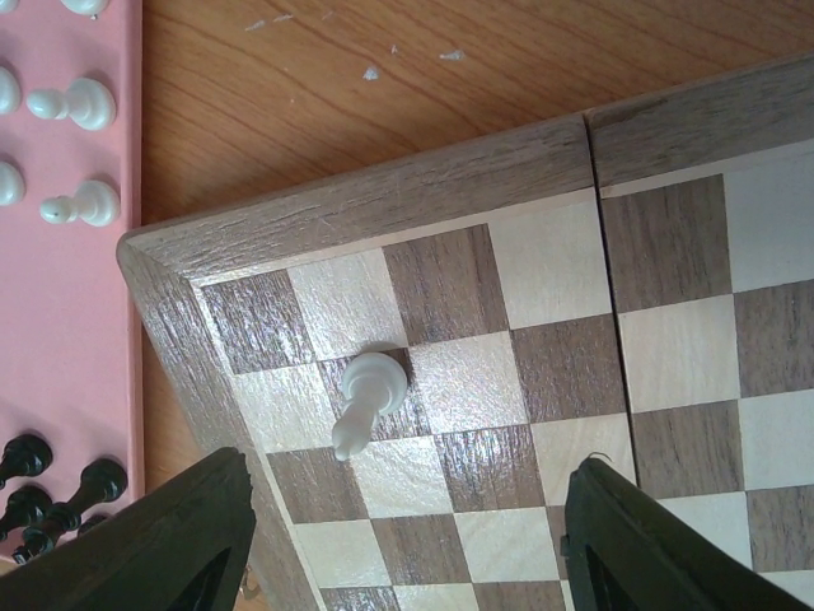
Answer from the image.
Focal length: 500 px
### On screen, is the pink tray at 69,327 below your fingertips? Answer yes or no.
no

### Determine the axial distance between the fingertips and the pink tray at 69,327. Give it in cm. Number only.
9.9

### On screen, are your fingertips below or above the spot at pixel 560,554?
above

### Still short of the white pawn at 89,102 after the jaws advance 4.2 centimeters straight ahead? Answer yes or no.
yes

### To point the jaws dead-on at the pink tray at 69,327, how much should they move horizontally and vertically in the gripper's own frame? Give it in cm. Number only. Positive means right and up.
[-13.7, -2.1]

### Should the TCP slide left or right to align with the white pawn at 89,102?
left

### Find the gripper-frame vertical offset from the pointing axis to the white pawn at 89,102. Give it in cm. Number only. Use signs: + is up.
6.2

